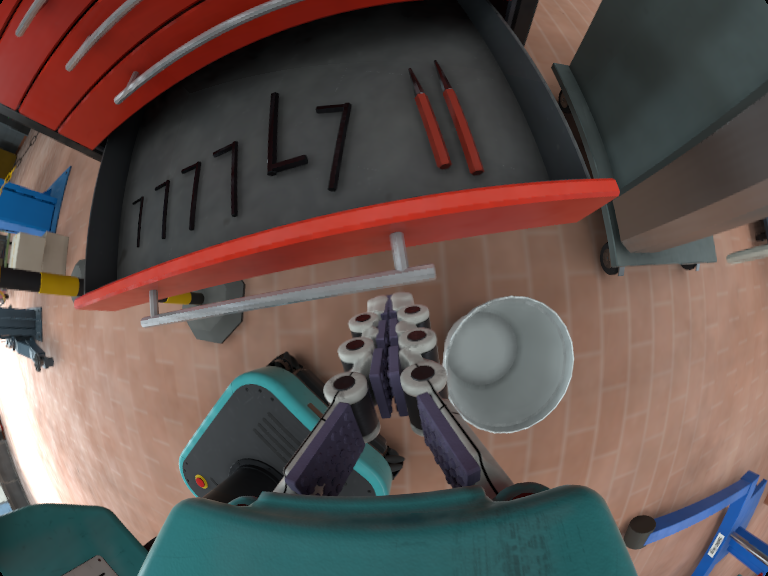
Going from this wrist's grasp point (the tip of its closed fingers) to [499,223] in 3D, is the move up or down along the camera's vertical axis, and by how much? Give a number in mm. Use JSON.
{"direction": "up", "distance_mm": 71}

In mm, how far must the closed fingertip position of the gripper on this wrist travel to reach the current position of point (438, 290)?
647

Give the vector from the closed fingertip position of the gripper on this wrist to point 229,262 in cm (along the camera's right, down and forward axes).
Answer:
(-12.5, -4.0, 5.3)

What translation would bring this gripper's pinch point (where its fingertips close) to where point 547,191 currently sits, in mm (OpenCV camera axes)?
(107, -86, 19)

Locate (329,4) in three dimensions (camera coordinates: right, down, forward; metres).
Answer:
(-0.055, -0.286, 0.186)

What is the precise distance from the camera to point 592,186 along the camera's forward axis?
16.3 centimetres

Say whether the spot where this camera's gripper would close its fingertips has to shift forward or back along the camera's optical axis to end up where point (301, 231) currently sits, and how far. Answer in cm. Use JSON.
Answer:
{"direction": "forward", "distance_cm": 3.7}

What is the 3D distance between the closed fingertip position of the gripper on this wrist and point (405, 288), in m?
0.65

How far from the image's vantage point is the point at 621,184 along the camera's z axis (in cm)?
55.7

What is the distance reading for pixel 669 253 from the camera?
541 millimetres

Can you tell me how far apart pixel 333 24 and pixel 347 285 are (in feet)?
1.29

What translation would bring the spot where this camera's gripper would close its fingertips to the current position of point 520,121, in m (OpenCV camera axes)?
(0.139, -0.195, 0.096)

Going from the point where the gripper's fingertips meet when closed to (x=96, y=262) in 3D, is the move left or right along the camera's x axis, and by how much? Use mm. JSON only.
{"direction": "left", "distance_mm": 410}

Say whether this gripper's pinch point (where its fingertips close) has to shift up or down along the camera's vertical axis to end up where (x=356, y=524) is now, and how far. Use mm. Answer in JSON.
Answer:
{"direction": "down", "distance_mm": 17}

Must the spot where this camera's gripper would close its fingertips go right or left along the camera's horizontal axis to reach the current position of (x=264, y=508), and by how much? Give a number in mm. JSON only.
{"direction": "left", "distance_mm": 27}

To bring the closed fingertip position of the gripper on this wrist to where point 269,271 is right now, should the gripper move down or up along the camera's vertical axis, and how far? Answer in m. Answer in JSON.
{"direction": "up", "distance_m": 0.035}

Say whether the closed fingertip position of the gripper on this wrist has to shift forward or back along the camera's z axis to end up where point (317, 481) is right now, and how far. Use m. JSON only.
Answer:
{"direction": "back", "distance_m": 0.084}

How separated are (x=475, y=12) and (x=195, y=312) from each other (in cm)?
47.8

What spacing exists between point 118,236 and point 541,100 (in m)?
0.57

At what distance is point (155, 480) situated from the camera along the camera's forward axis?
858mm
